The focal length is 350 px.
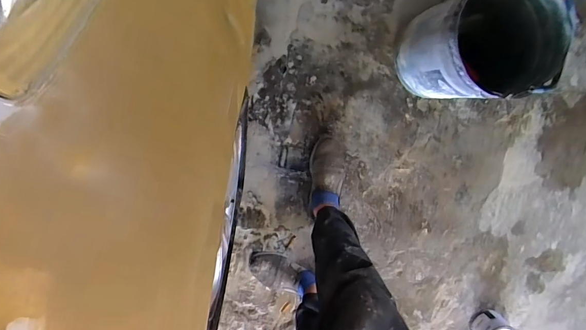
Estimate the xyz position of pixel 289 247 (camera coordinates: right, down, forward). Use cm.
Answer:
(-0.8, 26.0, 111.4)

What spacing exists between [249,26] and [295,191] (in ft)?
2.28

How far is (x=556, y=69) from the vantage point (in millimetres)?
702

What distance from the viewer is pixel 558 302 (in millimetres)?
1199

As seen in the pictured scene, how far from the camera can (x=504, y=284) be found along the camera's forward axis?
1.19m

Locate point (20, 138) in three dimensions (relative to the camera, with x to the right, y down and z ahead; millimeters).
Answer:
(-148, -15, 200)

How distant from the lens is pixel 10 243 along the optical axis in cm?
19.9

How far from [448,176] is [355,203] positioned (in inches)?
12.46

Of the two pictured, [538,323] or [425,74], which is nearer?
[425,74]

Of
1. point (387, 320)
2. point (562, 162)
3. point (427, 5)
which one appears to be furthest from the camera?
point (562, 162)

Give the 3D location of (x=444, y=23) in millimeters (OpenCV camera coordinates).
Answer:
(336, -313, 731)

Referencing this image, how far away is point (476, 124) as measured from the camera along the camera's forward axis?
1064 mm

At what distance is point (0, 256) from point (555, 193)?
4.723 ft

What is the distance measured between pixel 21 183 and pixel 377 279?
619mm

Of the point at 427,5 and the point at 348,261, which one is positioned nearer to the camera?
the point at 348,261

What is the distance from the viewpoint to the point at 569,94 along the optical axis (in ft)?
3.48

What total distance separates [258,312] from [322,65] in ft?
2.62

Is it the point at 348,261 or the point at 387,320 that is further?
the point at 348,261

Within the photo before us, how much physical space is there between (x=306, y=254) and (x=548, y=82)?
2.628 ft

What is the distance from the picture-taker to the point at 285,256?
107.8cm

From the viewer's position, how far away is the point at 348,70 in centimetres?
100.3

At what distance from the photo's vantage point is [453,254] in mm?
1149

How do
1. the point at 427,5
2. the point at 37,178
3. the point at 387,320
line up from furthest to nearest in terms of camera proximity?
the point at 427,5 → the point at 387,320 → the point at 37,178
